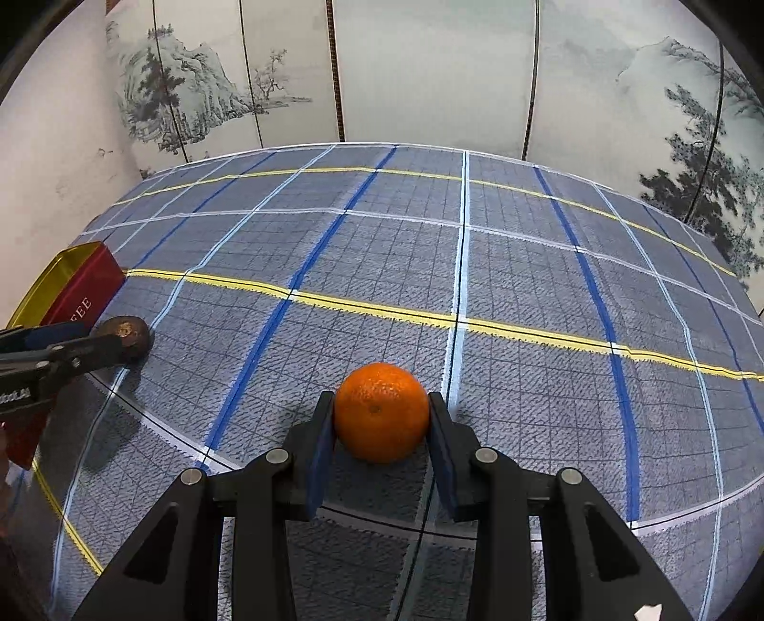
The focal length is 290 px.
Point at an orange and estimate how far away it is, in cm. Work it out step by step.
Location: (380, 401)
Opposite edges: (334, 413), (429, 413)
Size in the image = 429 − 334 = 95 px
True size ≈ 3.4 cm
Depth = focal length × true size / size in the image = 290 × 3.4 / 95 = 10.4 cm
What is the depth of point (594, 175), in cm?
52.1
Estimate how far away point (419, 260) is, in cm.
19.7
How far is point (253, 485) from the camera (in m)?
0.063
